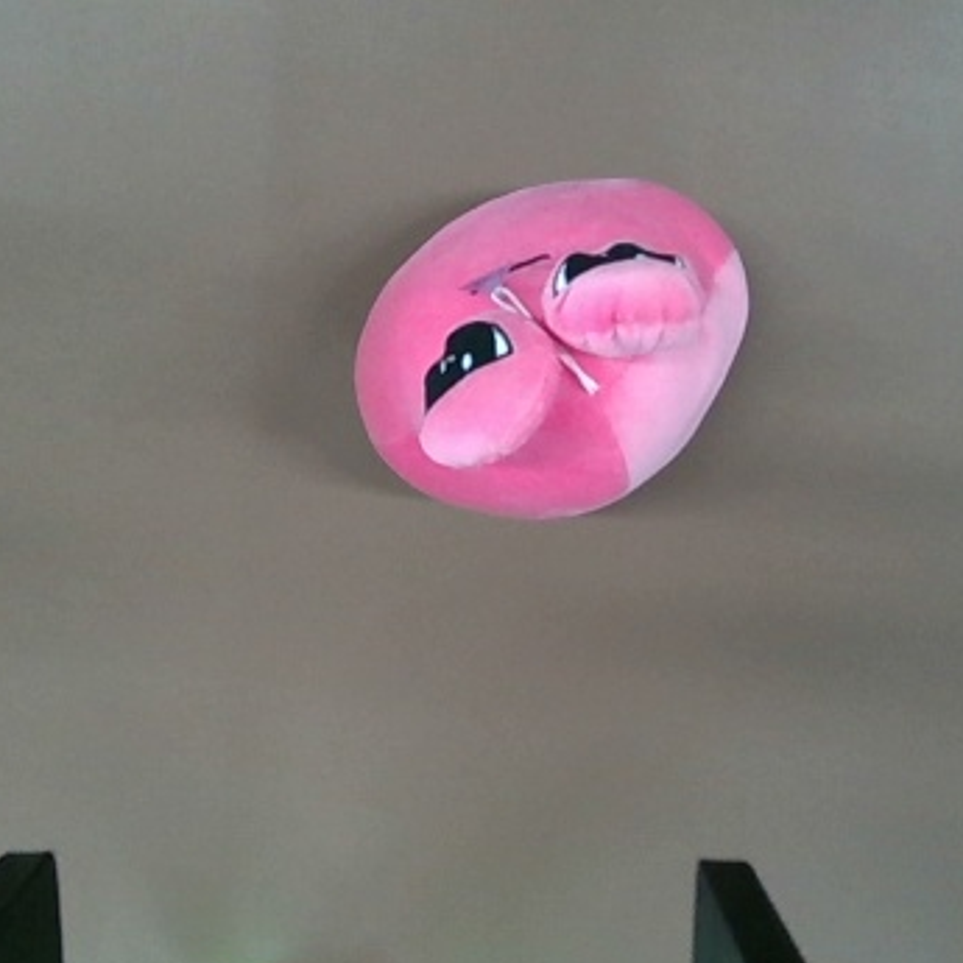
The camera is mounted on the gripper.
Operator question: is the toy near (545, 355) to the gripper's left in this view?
Nope.
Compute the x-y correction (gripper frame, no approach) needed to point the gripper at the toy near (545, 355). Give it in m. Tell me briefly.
Go 0.043 metres right and 0.082 metres up.
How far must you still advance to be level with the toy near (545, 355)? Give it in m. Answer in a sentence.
The along-axis distance from the fingertips to the toy near (545, 355) works out to 0.233 metres.
